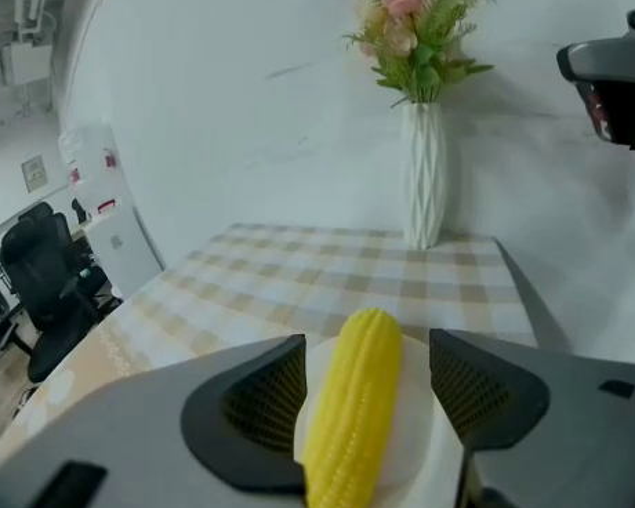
<question>Is pixel column 282, row 86 set back farther from the camera than pixel column 532, row 188?</question>
<answer>yes</answer>
<question>Is pixel column 276, row 236 set back farther from the camera than pixel column 454, row 90?</question>
<answer>yes</answer>
<question>Is pixel column 271, row 330 set back farther from the camera than pixel column 532, row 293?</question>
<answer>no</answer>
<question>distance camera pixel column 494, row 238
(in inches) Tell me briefly.</question>
<answer>Pixel column 494, row 238 is at a depth of 10.8 in.</answer>
<question>Can you measure pixel column 271, row 330 to pixel column 494, row 238 in inches? Tell me briefly.</question>
<answer>The straight-line distance between pixel column 271, row 330 and pixel column 494, row 238 is 14.6 in.</answer>
<question>how far is pixel column 282, row 86 from pixel column 276, row 236 in real life
(in inches) Tell me briefly.</question>
<answer>The 3D distance between pixel column 276, row 236 and pixel column 282, row 86 comes to 11.6 in.</answer>
<question>Determine the distance from pixel column 532, row 188 to pixel column 454, row 90. (in inches) Tell me briefly.</question>
<answer>Straight-line distance, pixel column 532, row 188 to pixel column 454, row 90: 7.8 in.</answer>
